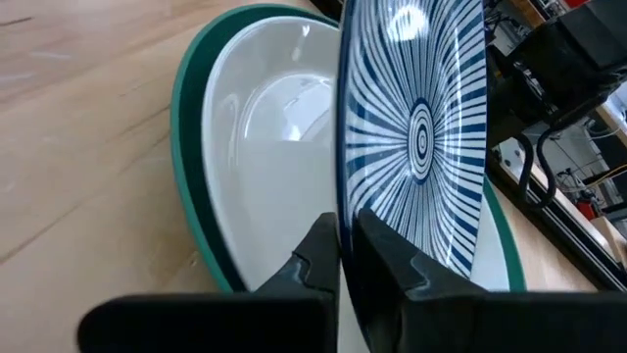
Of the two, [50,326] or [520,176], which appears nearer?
[50,326]

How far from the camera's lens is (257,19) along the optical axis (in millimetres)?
192

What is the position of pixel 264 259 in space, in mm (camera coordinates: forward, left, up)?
(157, 24, -40)

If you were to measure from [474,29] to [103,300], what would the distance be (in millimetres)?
213

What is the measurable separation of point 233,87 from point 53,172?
9.0 cm

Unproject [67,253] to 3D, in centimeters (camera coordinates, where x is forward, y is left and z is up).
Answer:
(11.3, 8.7, -2.7)

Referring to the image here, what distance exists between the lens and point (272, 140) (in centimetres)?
19.8

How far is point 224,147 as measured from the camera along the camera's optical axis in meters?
0.169

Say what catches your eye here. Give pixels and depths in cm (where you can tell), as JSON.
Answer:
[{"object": "white plate", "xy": [274, 127], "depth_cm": 20.2}, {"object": "large teal plate", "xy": [188, 127]}]

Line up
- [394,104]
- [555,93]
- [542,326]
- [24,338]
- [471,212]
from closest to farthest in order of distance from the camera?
[542,326] < [24,338] < [394,104] < [471,212] < [555,93]

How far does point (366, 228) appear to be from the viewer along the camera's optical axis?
90 mm

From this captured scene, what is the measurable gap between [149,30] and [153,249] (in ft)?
0.432

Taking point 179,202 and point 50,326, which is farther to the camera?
point 179,202

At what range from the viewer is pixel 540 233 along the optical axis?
0.385 meters

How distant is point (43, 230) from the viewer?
11.2 centimetres

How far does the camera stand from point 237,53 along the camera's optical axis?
17.1cm

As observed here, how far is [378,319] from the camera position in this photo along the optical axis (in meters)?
0.076
